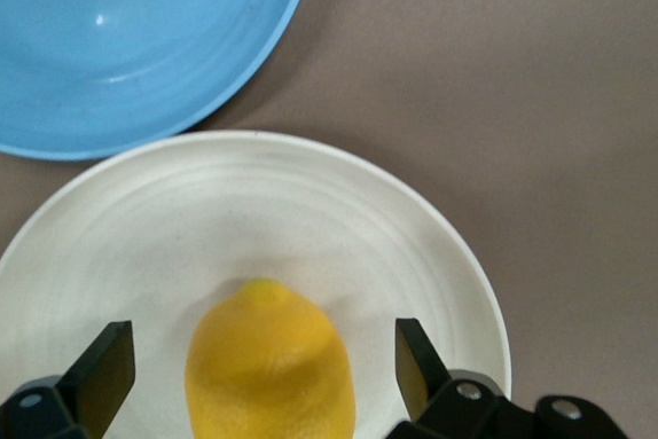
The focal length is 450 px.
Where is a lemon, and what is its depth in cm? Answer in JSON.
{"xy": [268, 365], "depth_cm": 15.8}
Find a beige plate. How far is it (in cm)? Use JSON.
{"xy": [234, 197], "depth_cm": 19.0}
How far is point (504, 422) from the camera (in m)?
0.10
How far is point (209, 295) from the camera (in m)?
0.20
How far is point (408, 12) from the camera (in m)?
0.19
